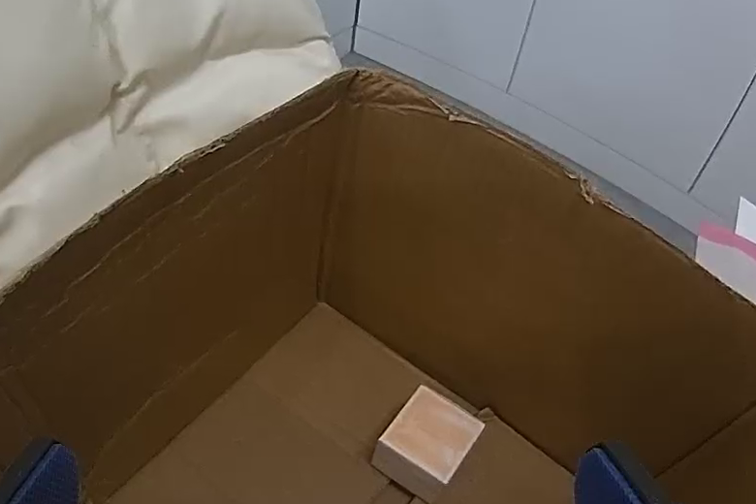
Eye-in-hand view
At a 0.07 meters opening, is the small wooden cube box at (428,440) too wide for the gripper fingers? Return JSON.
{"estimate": false}

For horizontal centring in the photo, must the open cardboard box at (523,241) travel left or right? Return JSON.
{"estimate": "left"}

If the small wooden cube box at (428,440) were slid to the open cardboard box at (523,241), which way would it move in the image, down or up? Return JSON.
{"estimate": "up"}

